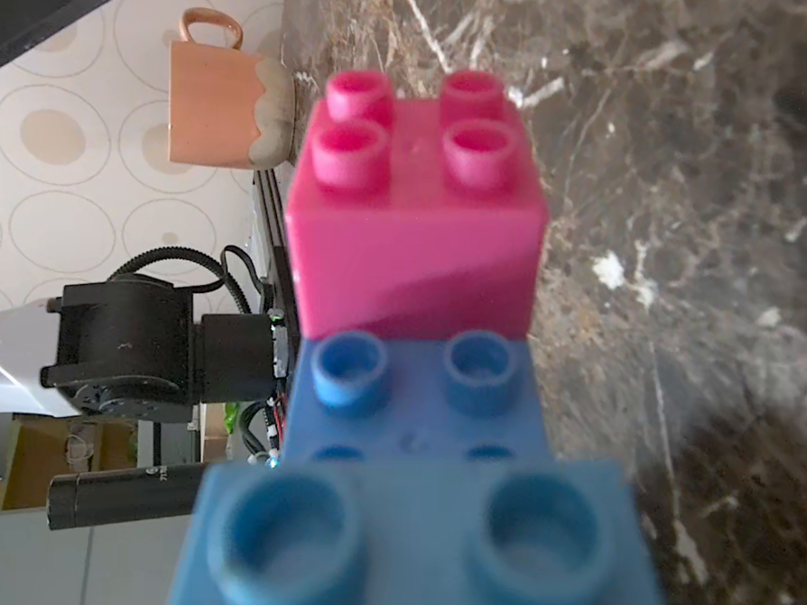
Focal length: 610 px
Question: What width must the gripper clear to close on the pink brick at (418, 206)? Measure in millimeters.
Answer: I'd say 31 mm.

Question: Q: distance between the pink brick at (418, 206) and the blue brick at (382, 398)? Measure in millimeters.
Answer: Estimated: 22 mm.

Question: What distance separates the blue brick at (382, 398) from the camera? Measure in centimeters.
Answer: Approximately 7.1 cm.

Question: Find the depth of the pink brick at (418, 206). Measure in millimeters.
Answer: 72 mm, roughly.

